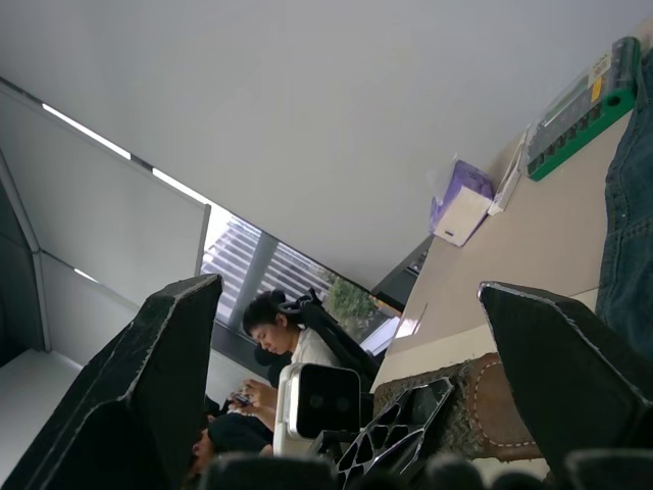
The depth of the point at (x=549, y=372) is 7.7 cm.
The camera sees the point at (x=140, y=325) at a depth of 7.1 cm.
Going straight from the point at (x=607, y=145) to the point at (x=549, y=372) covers 41.5 cm.
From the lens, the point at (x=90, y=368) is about 6.3 cm away.
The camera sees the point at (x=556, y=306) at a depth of 7.5 cm.
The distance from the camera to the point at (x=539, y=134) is 53.7 cm.
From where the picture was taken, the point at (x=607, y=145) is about 39.4 cm away.
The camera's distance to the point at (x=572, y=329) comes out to 7.0 cm.
